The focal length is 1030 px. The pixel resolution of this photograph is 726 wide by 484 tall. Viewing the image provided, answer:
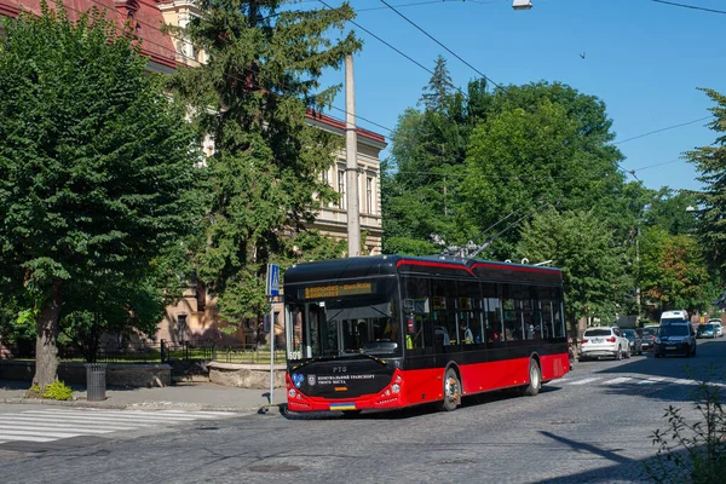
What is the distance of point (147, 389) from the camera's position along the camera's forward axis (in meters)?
27.9

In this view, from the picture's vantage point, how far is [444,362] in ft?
68.2

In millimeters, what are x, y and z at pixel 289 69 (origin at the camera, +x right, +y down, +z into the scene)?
(-2633, -6201, 37094)

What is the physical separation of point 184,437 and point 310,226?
126ft

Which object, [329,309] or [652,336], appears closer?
[329,309]

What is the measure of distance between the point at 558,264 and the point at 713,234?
1166cm

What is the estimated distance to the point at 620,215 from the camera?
218 ft

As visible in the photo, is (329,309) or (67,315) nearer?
(329,309)

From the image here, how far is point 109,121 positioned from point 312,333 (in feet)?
23.0

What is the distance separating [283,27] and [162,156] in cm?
1438

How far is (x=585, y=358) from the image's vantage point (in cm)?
5406

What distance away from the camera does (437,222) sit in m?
70.9

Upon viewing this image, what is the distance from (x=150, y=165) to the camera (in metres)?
24.4

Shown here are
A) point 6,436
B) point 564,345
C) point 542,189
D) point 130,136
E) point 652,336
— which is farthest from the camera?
point 652,336

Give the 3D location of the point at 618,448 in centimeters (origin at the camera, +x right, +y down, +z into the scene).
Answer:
(341, 275, 1373)

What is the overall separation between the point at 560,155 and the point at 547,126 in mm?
2064

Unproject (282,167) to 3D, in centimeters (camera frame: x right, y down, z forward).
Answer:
(-310, -286, 3969)

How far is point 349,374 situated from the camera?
63.2ft

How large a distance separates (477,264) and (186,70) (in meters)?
18.3

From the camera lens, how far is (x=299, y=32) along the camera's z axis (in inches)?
1468

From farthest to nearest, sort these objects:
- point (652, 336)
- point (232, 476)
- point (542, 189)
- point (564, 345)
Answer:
point (652, 336)
point (542, 189)
point (564, 345)
point (232, 476)

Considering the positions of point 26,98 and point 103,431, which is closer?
point 103,431

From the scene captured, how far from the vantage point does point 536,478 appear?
1106cm
